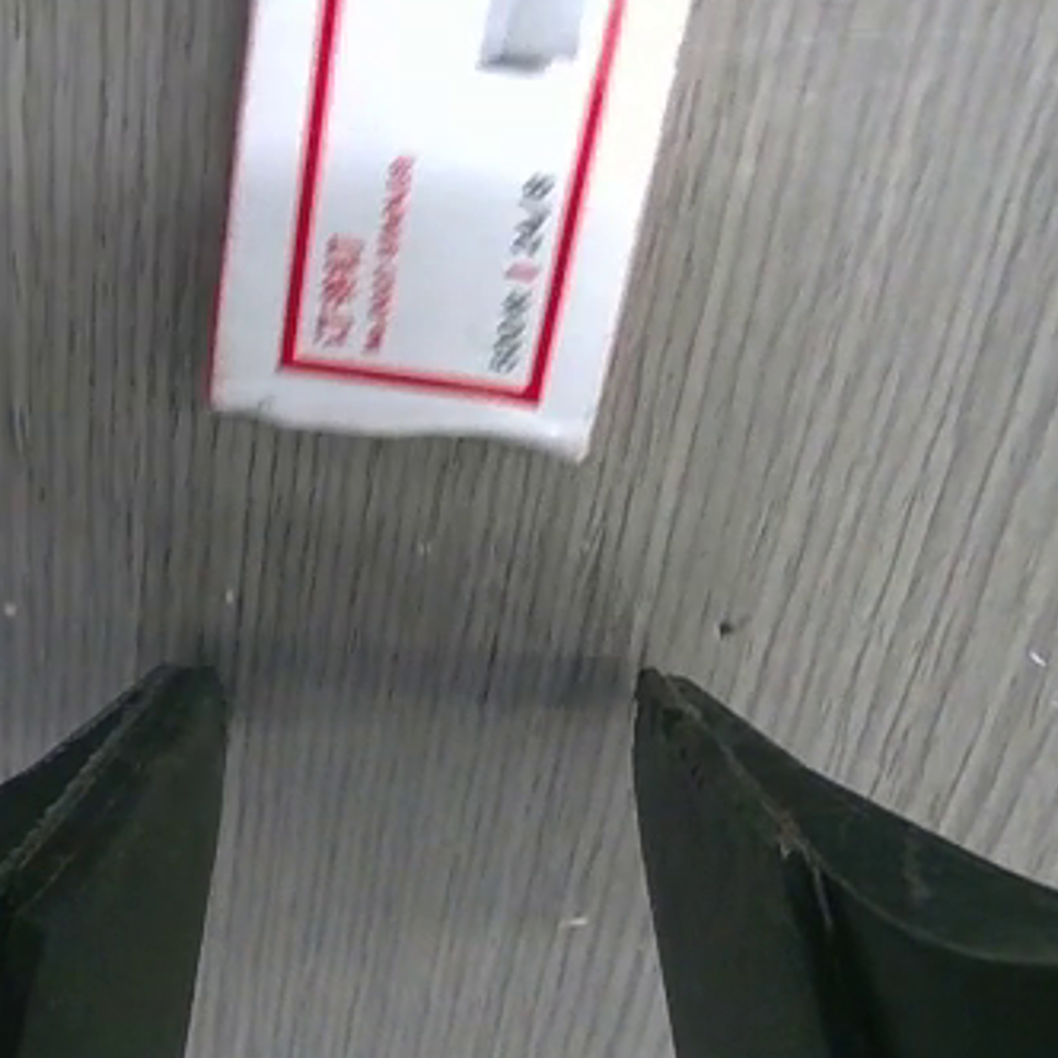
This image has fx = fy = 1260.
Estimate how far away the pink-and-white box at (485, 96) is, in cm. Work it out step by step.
Actual span ~ 3.8 cm
Edge pixels: (246, 69), (660, 117)
Apparent span = sqrt((660 - 246)**2 + (117 - 69)**2) = 417 px
Depth = focal length * actual span / apparent span = 1260 * 3.8 / 417 = 11.5 cm
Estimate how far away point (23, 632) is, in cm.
14.7
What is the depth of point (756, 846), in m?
0.094
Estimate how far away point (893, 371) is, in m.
0.140
